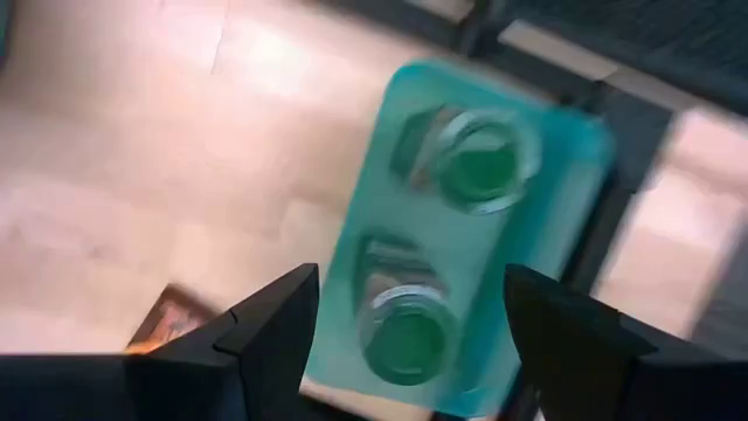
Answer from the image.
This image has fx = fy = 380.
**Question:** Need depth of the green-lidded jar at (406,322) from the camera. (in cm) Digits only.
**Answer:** 16.5

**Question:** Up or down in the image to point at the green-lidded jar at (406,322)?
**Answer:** down

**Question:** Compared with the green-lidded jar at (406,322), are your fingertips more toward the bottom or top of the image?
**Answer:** top

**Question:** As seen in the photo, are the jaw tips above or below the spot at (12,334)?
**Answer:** above

